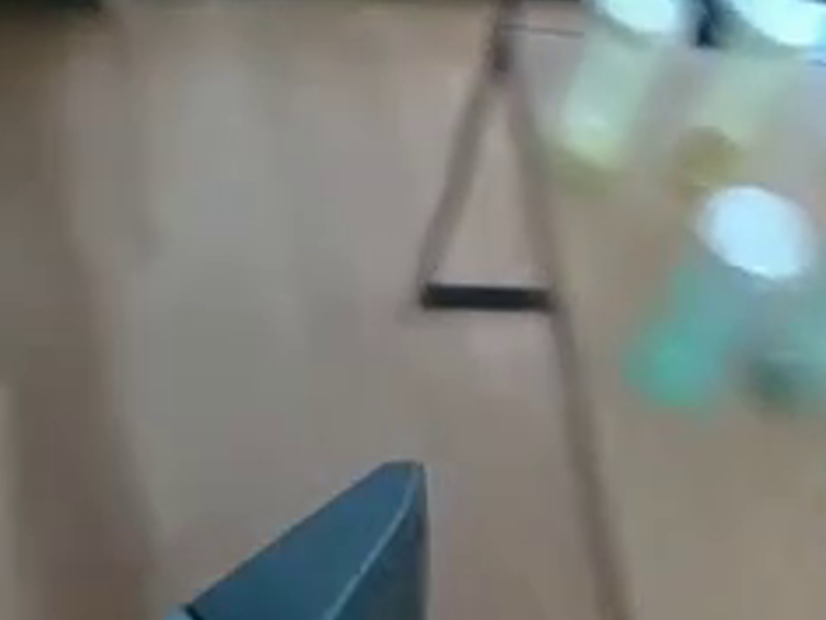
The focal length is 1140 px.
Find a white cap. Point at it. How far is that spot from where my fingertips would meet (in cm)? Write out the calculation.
Where the fingertips would meet: pixel (663, 504), depth: about 10.9 cm
White cap: pixel (757, 236), depth: about 27.9 cm
Ahead = object depth - fingertip depth = 27.9 - 10.9 = 17.0 cm
Right of the fingertips: about 4.0 cm
Down from the fingertips: about -3.7 cm
Straight-line distance = sqrt(ahead^2 + right^2 + down^2) = sqrt(17.0^2 + 4.0^2 + (-3.7)^2) = 17.9 cm
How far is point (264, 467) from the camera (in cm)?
41.6
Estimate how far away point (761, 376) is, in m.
0.314
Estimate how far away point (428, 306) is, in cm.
48.0
